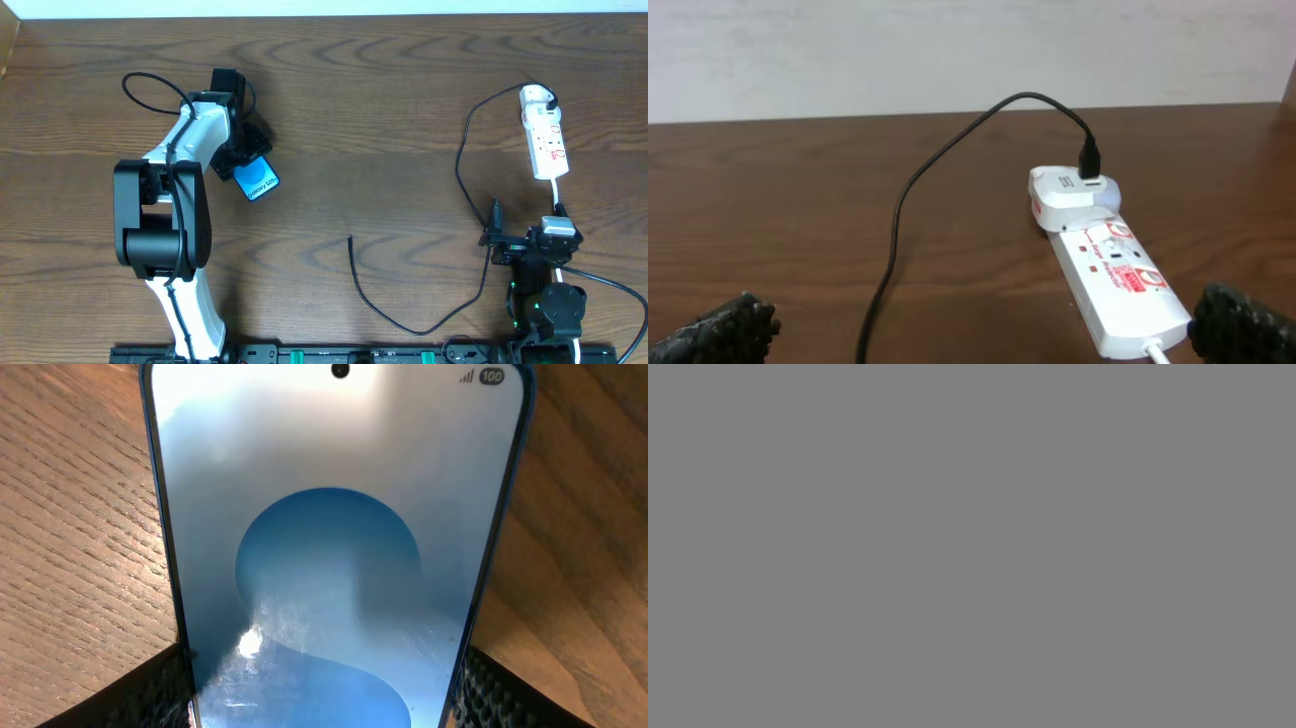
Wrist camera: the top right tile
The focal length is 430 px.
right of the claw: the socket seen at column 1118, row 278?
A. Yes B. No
A

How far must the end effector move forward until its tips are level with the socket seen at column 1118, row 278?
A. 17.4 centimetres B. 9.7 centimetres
A

